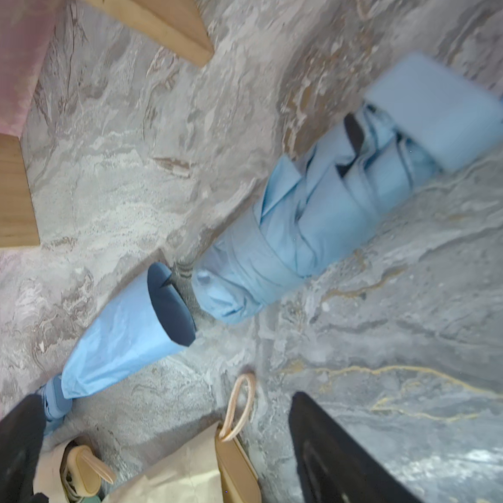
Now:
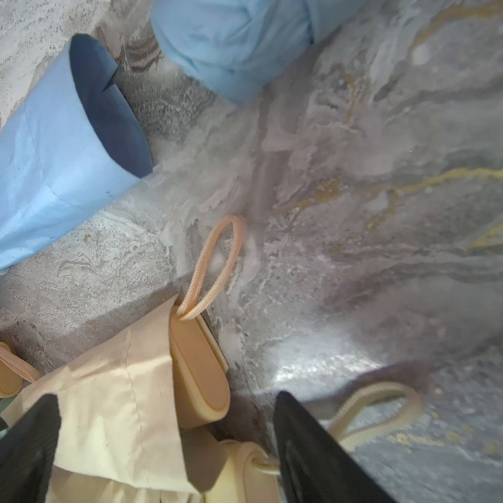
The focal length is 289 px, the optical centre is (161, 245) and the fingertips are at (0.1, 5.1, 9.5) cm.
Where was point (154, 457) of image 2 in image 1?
out of view
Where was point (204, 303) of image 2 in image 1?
[237, 429]
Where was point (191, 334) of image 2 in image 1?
[230, 452]
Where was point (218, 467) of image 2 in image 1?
out of view
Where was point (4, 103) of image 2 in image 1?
[96, 273]
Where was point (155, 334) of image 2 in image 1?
[206, 453]
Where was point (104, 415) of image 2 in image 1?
out of view
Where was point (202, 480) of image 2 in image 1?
out of view
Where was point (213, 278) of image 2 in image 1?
[240, 411]
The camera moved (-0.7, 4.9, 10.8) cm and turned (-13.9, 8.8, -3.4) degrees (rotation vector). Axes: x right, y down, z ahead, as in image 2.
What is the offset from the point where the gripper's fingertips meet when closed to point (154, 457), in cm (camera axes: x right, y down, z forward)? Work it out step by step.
Match in image 1: out of view, so can't triangulate
Depth by eye: about 12.7 cm
Right of the camera: about -0.3 cm
Down from the camera: about 8.7 cm
Offset = (right, down, depth) - fingertips = (-0.3, 8.7, 12.7) - (0.1, 5.1, 9.5) = (-0.4, 3.6, 3.2) cm
Would closing now pinch that exact spot? no
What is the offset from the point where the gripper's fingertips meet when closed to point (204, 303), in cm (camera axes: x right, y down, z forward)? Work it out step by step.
Match in image 1: (237, 429)
Lens distortion: small, but non-square pixels can throw off triangulation
Depth by eye: about 13.6 cm
Right of the camera: about 2.1 cm
Down from the camera: about 2.5 cm
Offset = (right, down, depth) - fingertips = (2.1, 2.5, 13.6) - (0.1, 5.1, 9.5) = (2.0, -2.6, 4.1) cm
Would closing now pinch that exact spot? no
